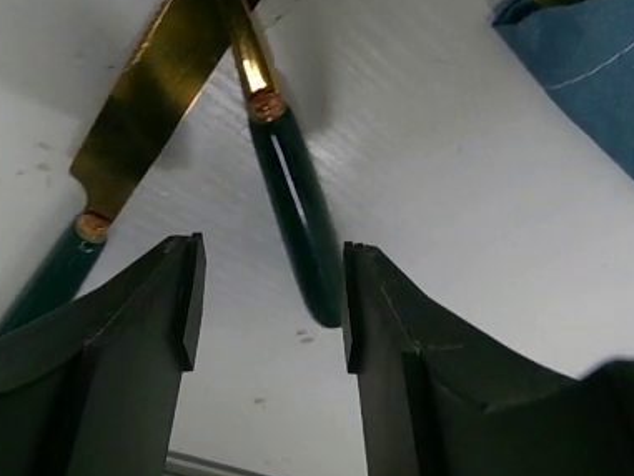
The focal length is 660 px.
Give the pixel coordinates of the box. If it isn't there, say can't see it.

can't see it

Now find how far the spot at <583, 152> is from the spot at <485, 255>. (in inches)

1.7 inches.

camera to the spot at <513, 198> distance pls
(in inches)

7.3 inches.

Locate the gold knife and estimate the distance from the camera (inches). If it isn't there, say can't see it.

<148, 109>, 5.5 inches

